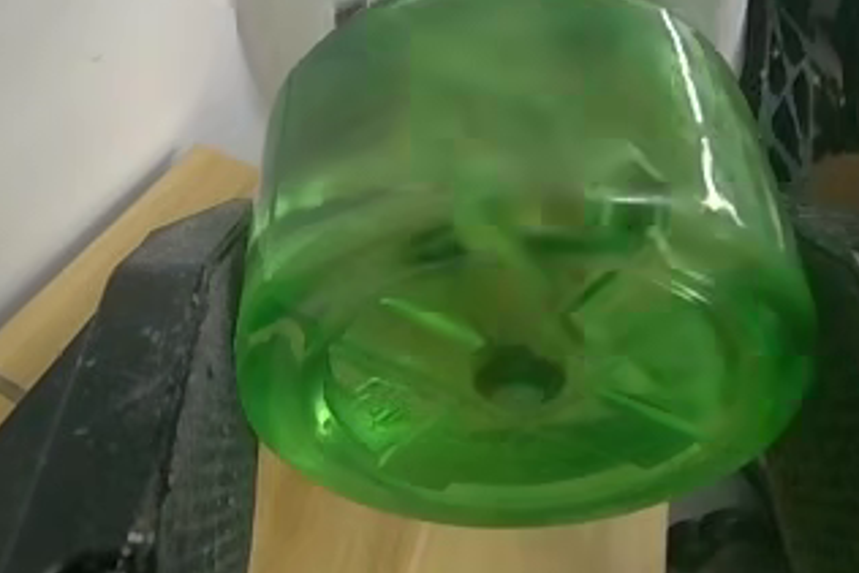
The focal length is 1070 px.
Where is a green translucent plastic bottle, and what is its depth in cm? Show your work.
Location: (528, 308)
Edges: (262, 191), (804, 281)
Size in pixels = sqrt((804 - 262)**2 + (281 - 191)**2) = 549 px
Real size ~ 3.9 cm
Distance from the camera = focal length * real size / size in pixels = 1070 * 3.9 / 549 = 7.6 cm
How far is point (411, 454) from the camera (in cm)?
8.3
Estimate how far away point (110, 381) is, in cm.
6.7
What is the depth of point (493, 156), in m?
0.076
